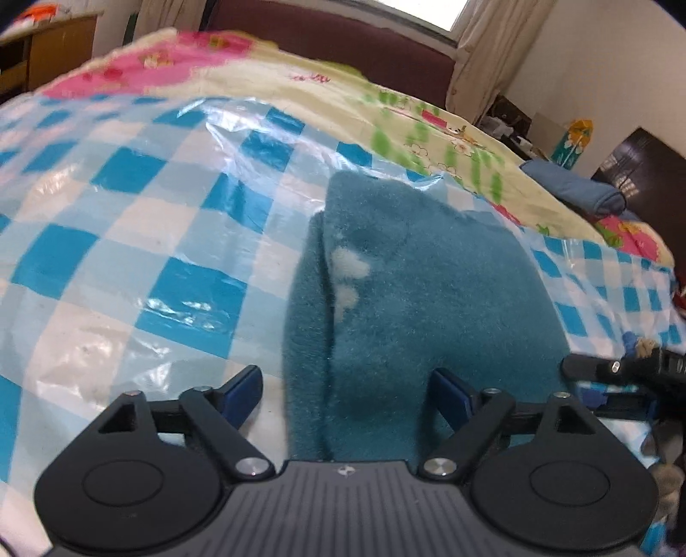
<question>What distance is there between the spot at (150, 421) and the spot at (304, 423), in inches?</question>
<answer>2.9 inches.</answer>
<question>distance camera the spot at (532, 186)
Use inches.</question>
<answer>21.6 inches.</answer>
<question>Please tell me the depth of the spot at (304, 423) as seen from the camera. Use inches.</question>
<answer>5.2 inches.</answer>
<question>Please determine how far apart the spot at (311, 125) and the spot at (447, 72) are. Use inches.</question>
<answer>68.5 inches.</answer>
<question>camera to the spot at (320, 138) distance pls
Use inches.</question>
<answer>15.8 inches.</answer>
